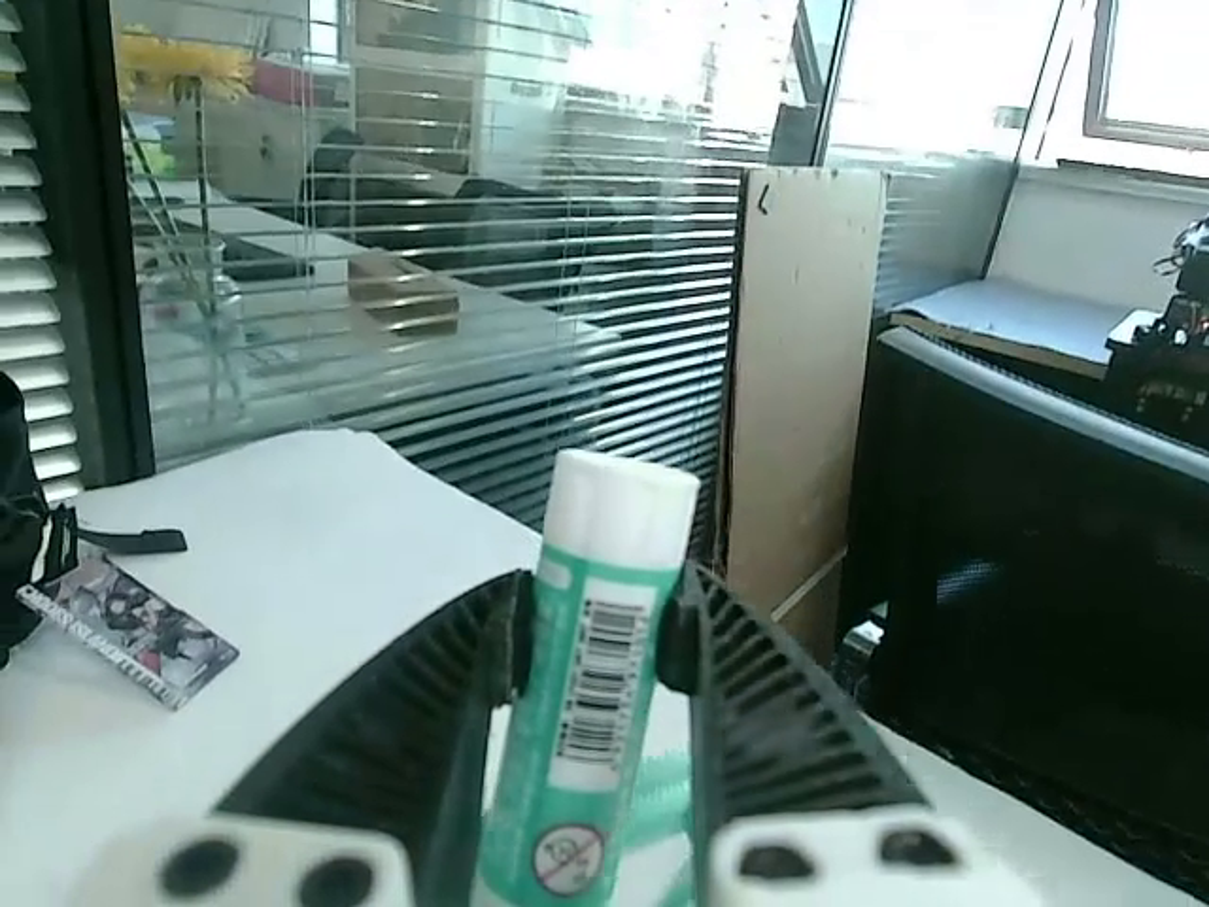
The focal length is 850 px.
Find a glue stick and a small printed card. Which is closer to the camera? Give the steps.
Glue stick: pixel (590, 709), depth ~ 13.0 cm
Small printed card: pixel (125, 633), depth ~ 44.4 cm
Compare the depths: 13.0 < 44.4
Closer to the camera: glue stick
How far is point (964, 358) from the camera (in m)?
0.477
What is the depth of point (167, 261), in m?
0.642
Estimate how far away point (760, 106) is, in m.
1.096
